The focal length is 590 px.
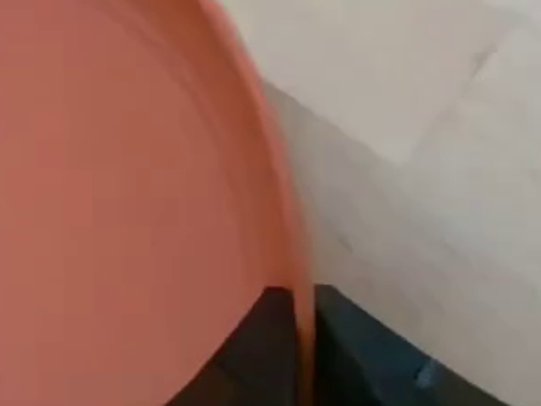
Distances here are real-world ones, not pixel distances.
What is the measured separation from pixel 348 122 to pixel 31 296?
9.0 centimetres

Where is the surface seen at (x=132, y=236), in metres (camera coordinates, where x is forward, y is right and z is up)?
(0.141, -0.033, -0.008)

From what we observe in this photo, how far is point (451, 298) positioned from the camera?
0.139m

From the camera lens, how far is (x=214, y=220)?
0.136 metres

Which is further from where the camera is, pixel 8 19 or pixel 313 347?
pixel 8 19

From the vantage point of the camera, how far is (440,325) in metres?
0.138

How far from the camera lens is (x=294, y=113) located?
0.502ft

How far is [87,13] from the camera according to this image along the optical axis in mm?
148

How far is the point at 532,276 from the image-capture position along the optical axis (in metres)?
0.137

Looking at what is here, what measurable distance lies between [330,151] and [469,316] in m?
0.051

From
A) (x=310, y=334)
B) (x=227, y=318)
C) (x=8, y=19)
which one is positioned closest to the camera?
(x=310, y=334)

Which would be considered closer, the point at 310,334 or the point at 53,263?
the point at 310,334

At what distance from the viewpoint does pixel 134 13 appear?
145 mm

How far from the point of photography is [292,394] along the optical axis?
0.070 m

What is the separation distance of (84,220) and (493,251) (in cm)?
9.7

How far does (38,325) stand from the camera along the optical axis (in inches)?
5.67

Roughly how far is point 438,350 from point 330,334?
61 mm

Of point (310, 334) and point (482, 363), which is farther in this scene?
point (482, 363)

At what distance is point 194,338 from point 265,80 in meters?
0.068

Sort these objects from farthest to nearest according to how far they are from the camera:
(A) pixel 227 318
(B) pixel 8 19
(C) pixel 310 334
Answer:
1. (B) pixel 8 19
2. (A) pixel 227 318
3. (C) pixel 310 334

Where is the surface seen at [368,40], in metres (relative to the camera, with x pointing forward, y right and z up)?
(0.153, 0.025, 0.041)

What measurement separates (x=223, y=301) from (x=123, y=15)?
0.074 meters

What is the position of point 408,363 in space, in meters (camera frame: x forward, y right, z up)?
(0.076, 0.017, -0.020)
